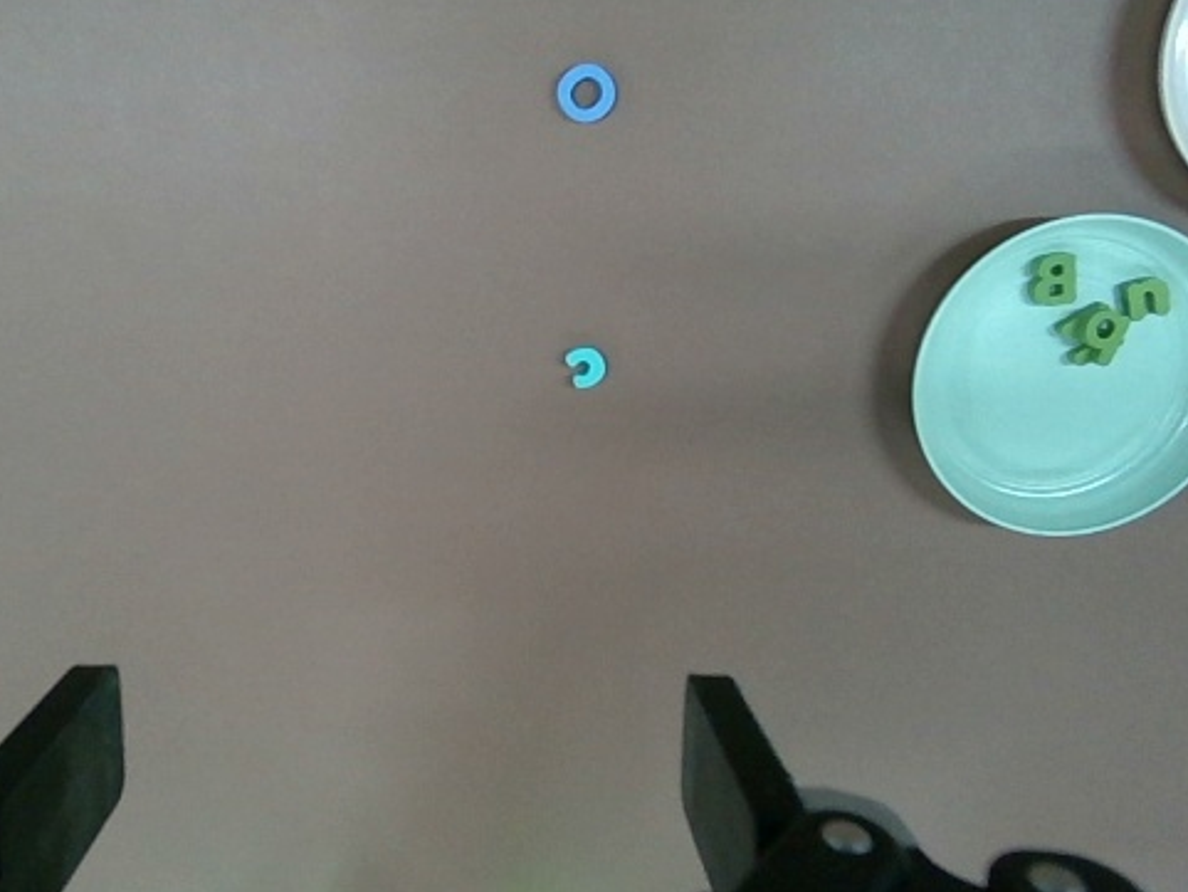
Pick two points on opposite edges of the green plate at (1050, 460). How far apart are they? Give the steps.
Actual span ≈ 19.7 cm
Edges: (1079, 216), (1079, 534)
Span in pixels = 534 - 216 = 318 px
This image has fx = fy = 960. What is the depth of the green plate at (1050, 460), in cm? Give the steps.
Depth = focal length * actual span / span in pixels = 960 * 19.7 / 318 = 59.5 cm
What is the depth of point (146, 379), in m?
0.597
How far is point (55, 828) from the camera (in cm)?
12.7
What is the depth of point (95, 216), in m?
0.576
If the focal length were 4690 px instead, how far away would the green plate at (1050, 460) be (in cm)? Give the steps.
Depth = focal length * actual span / span in pixels = 4690 * 19.7 / 318 = 290.5 cm
